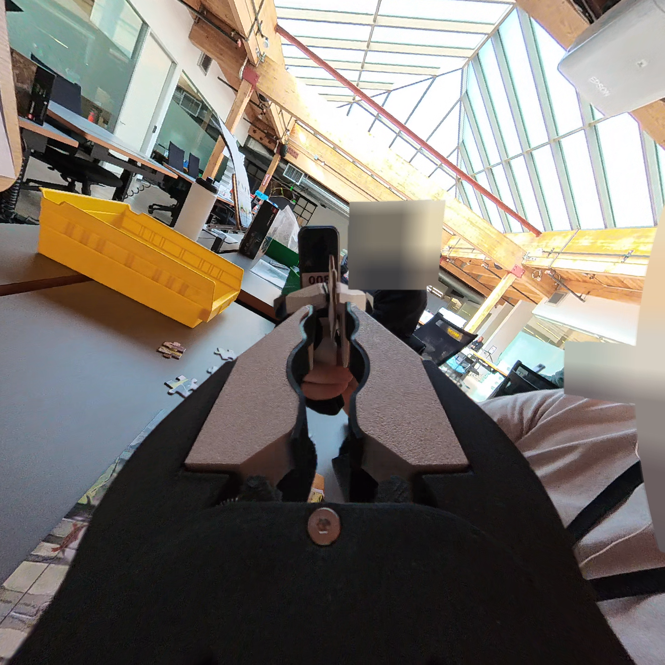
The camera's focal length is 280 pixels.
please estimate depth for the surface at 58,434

Close to 24 centimeters.

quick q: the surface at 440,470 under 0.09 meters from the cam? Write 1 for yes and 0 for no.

1

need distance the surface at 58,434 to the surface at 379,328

Estimated: 30 centimeters.

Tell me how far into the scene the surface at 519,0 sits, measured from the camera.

About 183 centimeters.

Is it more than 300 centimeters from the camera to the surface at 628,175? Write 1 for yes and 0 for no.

1

